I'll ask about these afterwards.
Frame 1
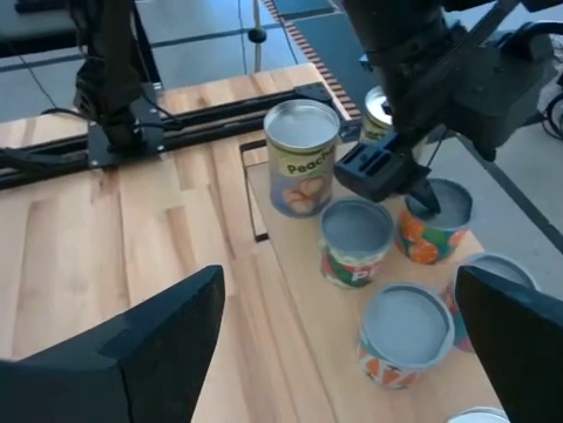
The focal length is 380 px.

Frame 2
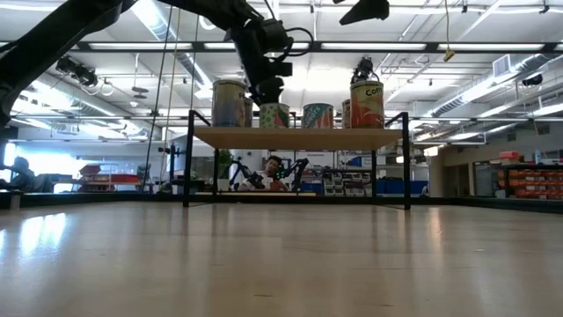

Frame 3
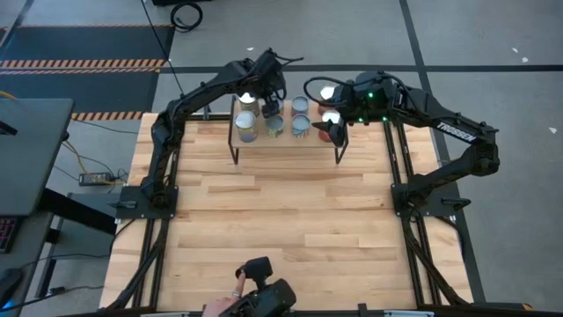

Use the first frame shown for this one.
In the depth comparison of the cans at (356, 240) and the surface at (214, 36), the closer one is the cans at (356, 240).
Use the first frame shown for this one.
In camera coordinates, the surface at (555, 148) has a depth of 186.9 centimetres.
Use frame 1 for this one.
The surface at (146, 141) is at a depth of 67.3 centimetres.
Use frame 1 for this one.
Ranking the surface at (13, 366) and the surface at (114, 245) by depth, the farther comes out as the surface at (114, 245).
